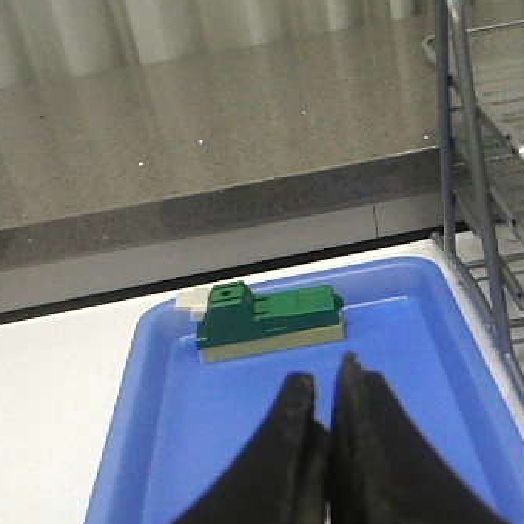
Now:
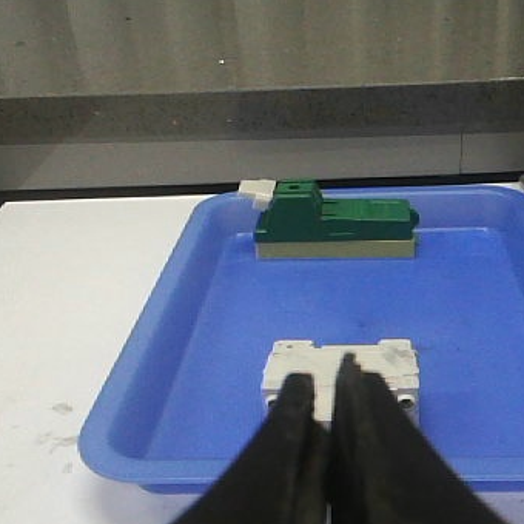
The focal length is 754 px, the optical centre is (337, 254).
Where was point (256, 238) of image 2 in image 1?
[198, 345]
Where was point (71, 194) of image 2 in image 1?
[17, 315]
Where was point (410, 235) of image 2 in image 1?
[337, 319]
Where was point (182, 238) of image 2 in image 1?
[131, 354]
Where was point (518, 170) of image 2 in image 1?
[429, 227]
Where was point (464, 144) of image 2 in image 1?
[376, 212]
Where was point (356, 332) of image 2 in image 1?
hidden
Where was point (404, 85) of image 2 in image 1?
[313, 171]
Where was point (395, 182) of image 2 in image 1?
[319, 255]
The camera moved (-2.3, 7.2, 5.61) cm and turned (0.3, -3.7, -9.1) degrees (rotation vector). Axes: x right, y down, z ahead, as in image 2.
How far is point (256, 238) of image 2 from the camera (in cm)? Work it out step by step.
In image 1: (198, 345)
Lens distortion: small
Corrected for the turn = (198, 345) rotated by (-0.3, 3.7, 9.1) degrees = (235, 329)
Parallax in y = 329 - 238 = 91 px
Pixels from centre = 329 - 254 = 75 px
Depth = (focal length * move down - pixels from centre * move ahead) / parallax = (754 * 7.2 - 75 * 5.61) / 91 = (5428.8 - 420.75) / 91 = 5008.05 / 91 = 55.0 cm
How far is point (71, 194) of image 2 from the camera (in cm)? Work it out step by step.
In image 1: (17, 315)
Lens distortion: small
Corrected for the turn = (17, 315) rotated by (-0.3, 3.7, 9.1) degrees = (67, 271)
Parallax in y = 271 - 194 = 77 px
Pixels from centre = 271 - 254 = 17 px
Depth = (focal length * move down - pixels from centre * move ahead) / parallax = (754 * 7.2 - 17 * 5.61) / 77 = (5428.8 - 95.37) / 77 = 5333.43 / 77 = 69.3 cm
